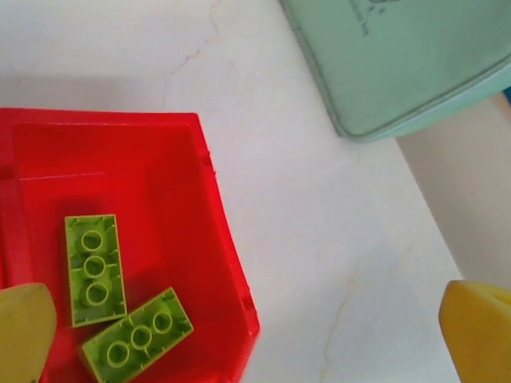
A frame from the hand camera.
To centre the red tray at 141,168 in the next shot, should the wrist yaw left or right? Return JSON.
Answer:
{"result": "left"}
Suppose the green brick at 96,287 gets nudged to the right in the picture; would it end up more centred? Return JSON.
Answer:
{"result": "yes"}
